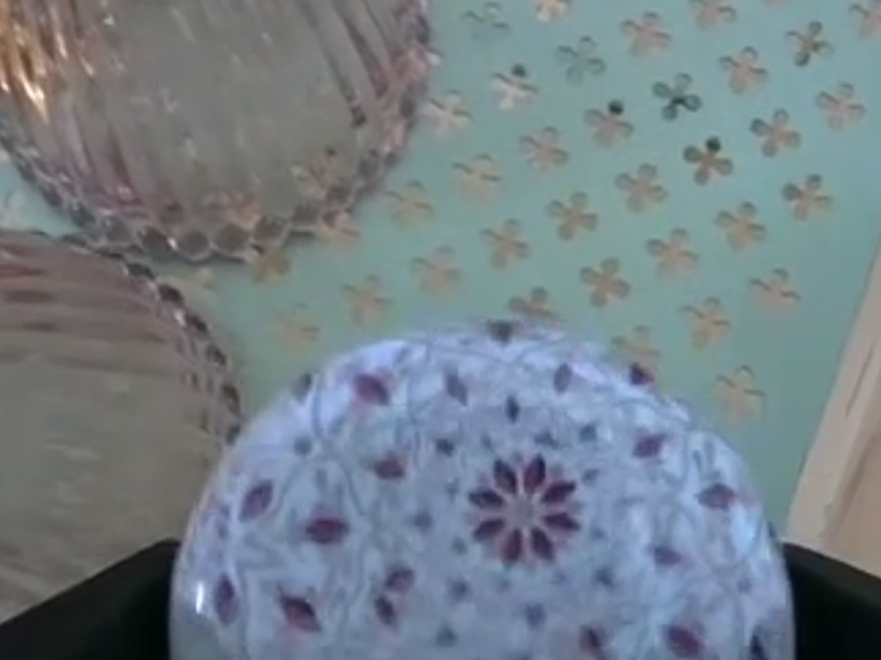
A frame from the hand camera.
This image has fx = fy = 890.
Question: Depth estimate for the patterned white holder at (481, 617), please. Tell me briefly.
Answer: Roughly 8.1 centimetres.

